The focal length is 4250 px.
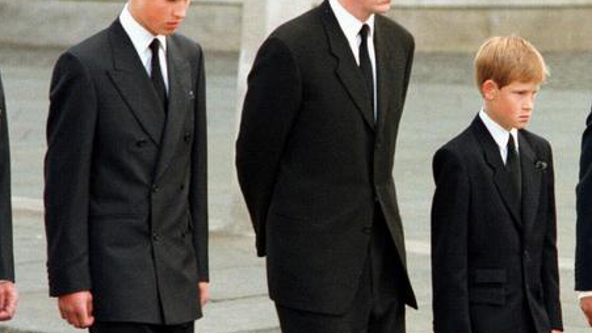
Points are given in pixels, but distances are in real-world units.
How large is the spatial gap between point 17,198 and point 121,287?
15.2 meters

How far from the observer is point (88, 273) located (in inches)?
482

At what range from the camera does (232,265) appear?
75.1 feet

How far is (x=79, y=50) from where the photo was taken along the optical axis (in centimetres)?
1240

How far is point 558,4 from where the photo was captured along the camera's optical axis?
4729cm

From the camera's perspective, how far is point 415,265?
22.8 meters

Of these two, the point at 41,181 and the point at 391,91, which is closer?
the point at 391,91

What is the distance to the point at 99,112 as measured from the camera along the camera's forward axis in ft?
40.5

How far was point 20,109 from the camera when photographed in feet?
121

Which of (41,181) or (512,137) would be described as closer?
(512,137)

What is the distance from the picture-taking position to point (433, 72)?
4333 cm

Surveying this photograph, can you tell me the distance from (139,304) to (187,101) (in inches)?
27.6

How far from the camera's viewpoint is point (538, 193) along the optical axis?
1300 centimetres

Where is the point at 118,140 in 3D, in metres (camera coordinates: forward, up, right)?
(12.34, 0.07, -0.51)

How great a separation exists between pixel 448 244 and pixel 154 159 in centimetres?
94

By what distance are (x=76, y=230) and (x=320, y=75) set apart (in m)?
0.85

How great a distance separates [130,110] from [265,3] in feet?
40.5

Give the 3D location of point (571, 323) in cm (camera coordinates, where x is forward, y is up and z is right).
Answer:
(1967, -73, 128)

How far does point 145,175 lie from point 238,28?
1328 inches

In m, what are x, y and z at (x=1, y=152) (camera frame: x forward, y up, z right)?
(12.44, 0.04, -0.86)
